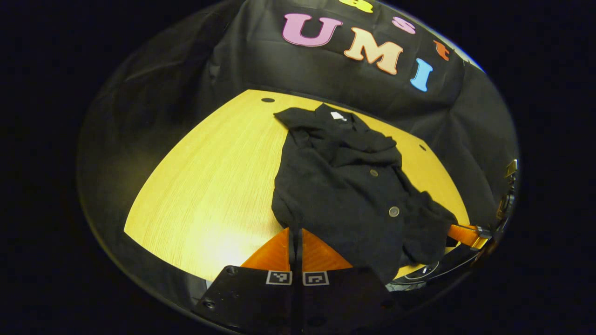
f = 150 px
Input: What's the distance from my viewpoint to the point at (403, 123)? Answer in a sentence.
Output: The camera is 30.3 inches from the point at (403, 123).
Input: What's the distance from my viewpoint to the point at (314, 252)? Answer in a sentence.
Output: The camera is 3.8 inches from the point at (314, 252).
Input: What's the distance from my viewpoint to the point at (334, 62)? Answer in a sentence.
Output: The camera is 21.9 inches from the point at (334, 62).
